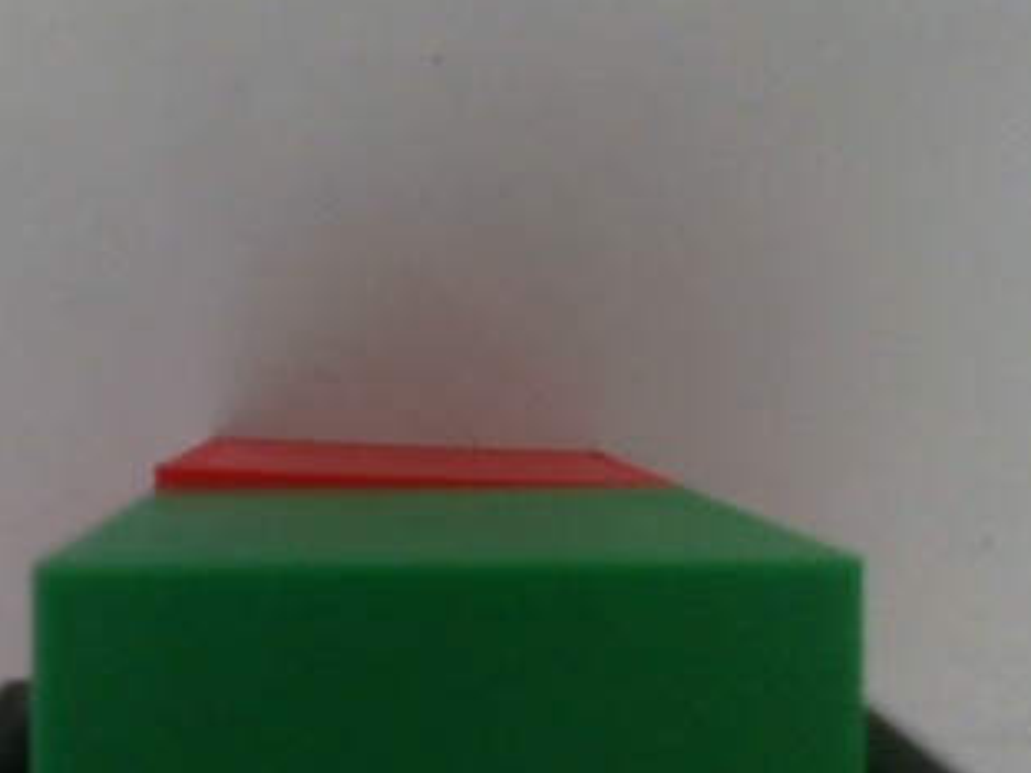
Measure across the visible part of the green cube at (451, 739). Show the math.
Physical size ~ 5.1 cm
Opposite edges: (34, 739), (860, 739)
Size in the image = 860 - 34 = 826 px
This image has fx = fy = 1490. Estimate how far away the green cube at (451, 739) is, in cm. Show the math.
Distance = focal length * physical size / size in the image = 1490 * 5.1 / 826 = 9.2 cm
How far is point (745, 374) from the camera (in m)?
0.186
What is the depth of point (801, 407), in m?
0.186
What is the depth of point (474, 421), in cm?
18.7
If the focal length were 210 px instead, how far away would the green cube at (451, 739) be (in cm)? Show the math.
Distance = focal length * physical size / size in the image = 210 * 5.1 / 826 = 1.3 cm
